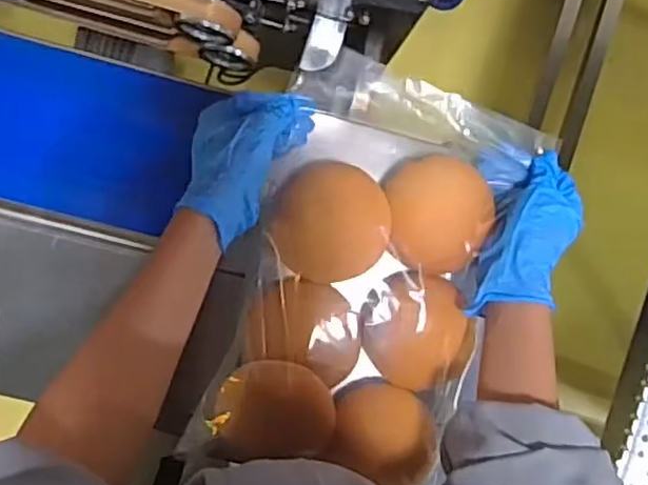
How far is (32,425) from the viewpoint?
375mm

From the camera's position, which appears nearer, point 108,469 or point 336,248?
point 108,469

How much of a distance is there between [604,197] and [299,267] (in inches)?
34.74

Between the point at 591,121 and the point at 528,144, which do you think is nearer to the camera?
the point at 528,144

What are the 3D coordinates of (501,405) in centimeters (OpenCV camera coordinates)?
(12.1, 11.1, 45.5)

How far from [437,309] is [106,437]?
0.29 m

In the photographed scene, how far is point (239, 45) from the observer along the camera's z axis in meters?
0.55

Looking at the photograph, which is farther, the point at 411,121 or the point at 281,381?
the point at 411,121

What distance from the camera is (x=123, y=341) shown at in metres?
0.40

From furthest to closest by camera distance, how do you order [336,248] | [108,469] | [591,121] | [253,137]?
[591,121] → [336,248] → [253,137] → [108,469]

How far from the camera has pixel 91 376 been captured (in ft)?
1.27

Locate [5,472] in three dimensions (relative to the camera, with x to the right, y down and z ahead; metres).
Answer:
(-0.150, 0.109, 0.310)

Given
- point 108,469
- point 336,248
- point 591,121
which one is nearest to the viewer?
point 108,469

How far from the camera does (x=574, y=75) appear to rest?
1.27 metres

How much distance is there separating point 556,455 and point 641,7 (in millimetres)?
1063

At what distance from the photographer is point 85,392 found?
1.245 ft

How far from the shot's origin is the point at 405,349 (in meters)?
0.55

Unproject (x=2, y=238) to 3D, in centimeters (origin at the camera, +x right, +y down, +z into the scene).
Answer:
(-26.6, -0.3, 55.1)

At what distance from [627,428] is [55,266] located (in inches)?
19.65

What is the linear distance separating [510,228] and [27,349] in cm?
40.6

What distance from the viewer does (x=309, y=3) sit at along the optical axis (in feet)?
1.72

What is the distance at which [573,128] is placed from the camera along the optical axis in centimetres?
126.5

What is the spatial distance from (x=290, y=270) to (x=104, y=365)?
181 mm
